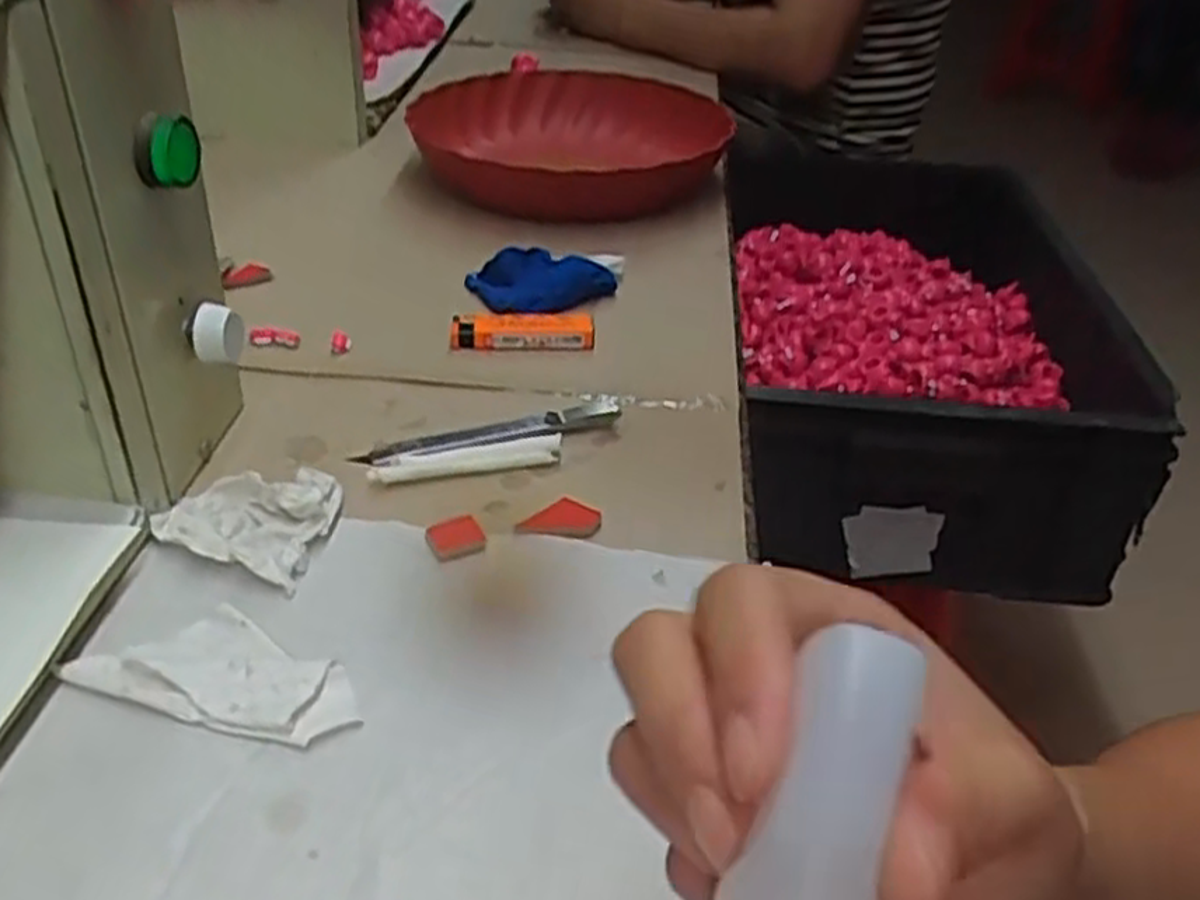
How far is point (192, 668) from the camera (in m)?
0.373
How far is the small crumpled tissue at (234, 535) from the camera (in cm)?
44.1
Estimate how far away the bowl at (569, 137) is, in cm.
81.6
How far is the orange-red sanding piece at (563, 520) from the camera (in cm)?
45.8
